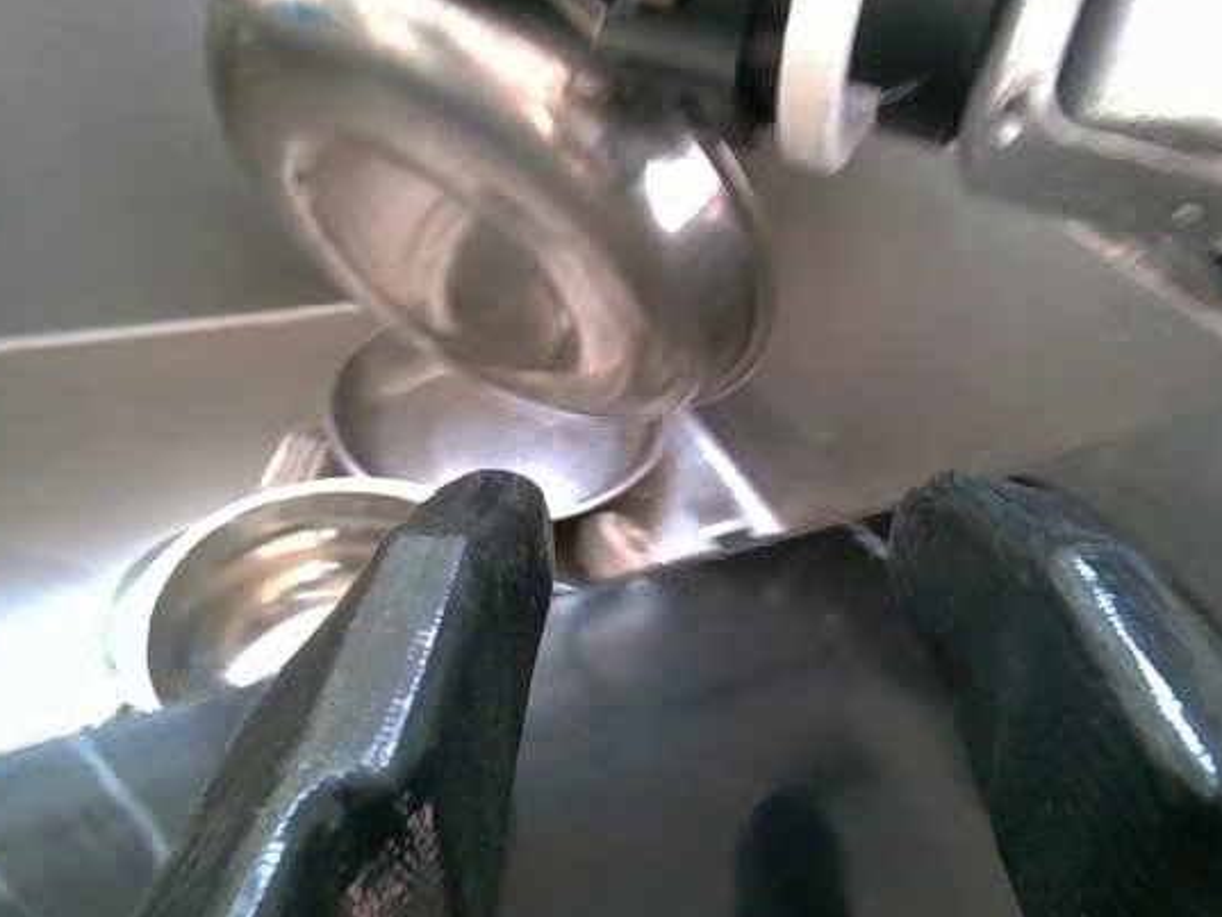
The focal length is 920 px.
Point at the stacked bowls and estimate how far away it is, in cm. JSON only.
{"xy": [276, 576], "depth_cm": 39.3}
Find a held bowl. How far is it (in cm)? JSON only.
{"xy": [504, 246], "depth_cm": 21.7}
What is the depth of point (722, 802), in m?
0.112
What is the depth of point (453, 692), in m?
0.063
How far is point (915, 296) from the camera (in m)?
0.372
